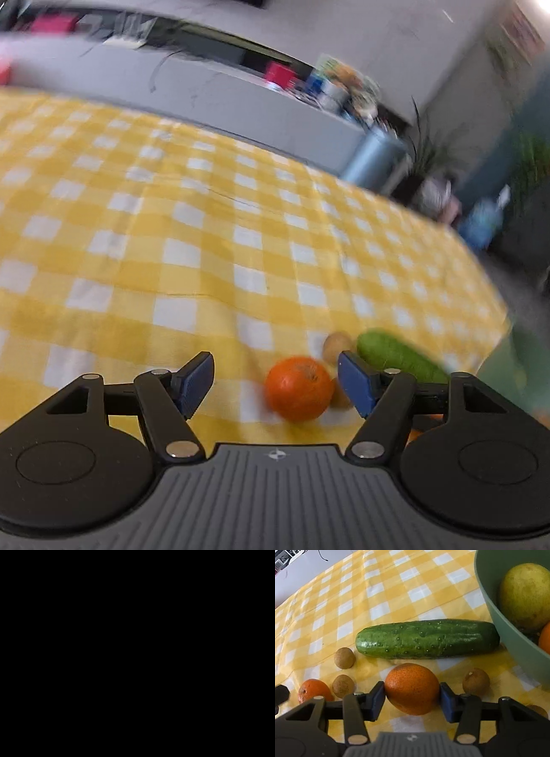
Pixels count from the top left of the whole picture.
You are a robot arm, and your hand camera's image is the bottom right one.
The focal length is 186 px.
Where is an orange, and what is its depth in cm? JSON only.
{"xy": [413, 688], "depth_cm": 11.9}
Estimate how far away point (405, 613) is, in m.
0.24
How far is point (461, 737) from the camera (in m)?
0.06
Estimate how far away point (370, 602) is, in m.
0.28
